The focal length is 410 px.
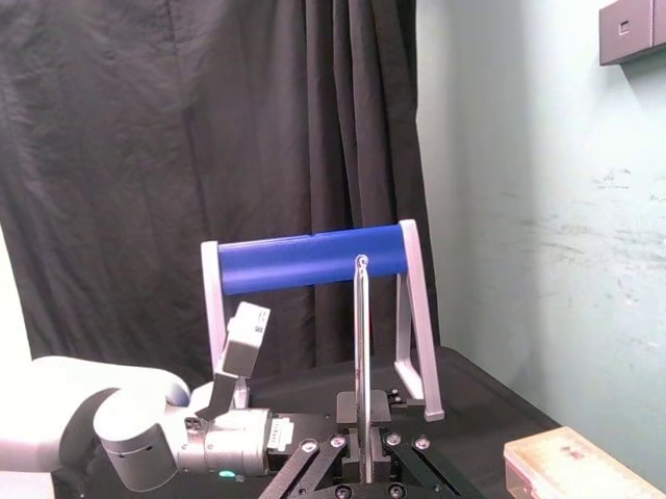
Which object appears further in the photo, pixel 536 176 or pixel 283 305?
pixel 283 305

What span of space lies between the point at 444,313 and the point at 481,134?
0.634 metres

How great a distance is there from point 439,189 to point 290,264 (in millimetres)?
890

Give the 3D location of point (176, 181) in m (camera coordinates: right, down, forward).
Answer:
(-0.487, -0.227, 1.237)

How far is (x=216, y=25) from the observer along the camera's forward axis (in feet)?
3.780

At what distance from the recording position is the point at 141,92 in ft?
3.967

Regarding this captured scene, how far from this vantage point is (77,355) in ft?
4.502

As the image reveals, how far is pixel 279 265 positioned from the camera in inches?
22.12

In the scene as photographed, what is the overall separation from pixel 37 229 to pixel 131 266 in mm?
343

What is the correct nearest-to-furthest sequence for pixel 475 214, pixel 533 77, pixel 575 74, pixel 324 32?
pixel 575 74
pixel 533 77
pixel 324 32
pixel 475 214

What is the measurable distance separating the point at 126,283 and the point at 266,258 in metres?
0.951

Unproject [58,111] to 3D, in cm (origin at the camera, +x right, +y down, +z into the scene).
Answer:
(-85.9, -44.7, 125.3)

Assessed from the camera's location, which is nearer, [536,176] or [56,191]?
[536,176]

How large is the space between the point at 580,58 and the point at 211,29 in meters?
0.945

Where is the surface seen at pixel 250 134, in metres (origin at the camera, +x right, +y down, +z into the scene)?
(-0.252, -0.354, 1.190)

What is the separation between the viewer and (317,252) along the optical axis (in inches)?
22.41

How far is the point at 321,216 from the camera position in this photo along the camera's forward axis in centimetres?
108.6

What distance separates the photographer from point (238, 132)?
1.193 metres

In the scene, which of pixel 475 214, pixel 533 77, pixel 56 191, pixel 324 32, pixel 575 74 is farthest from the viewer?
pixel 56 191

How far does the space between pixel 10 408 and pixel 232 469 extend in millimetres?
201

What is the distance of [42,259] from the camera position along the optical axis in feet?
4.389

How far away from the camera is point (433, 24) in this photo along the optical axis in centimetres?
120.9

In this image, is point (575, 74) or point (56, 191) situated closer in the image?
point (575, 74)
